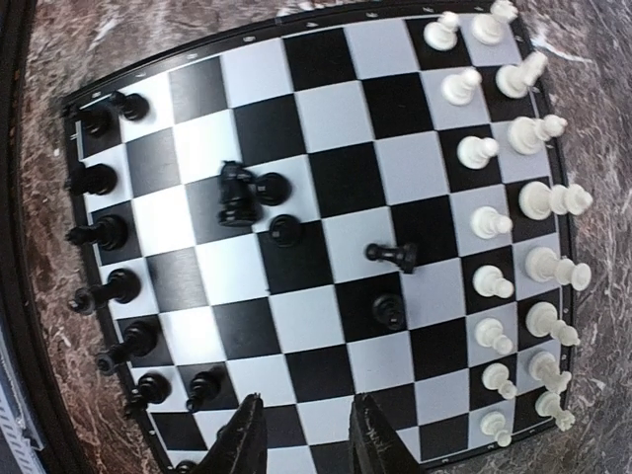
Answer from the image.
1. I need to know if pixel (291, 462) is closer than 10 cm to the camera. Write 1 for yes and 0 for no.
0
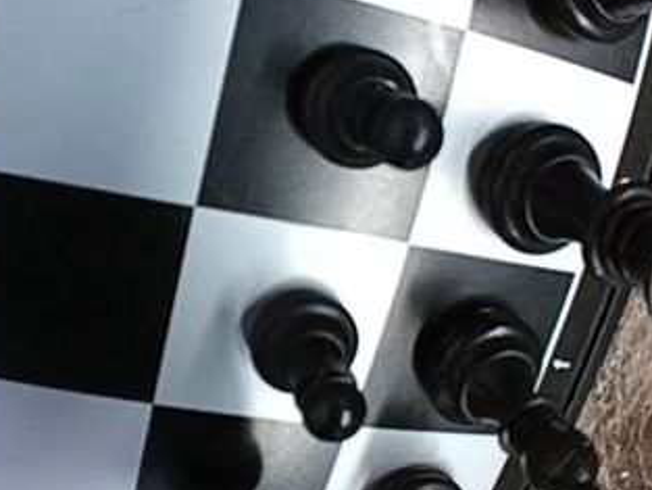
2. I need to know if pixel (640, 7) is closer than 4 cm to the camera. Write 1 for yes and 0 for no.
0
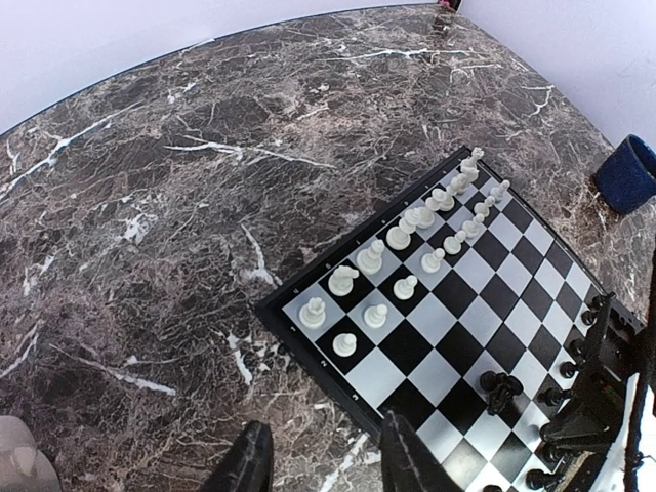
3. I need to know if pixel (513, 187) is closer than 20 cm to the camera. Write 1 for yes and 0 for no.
0
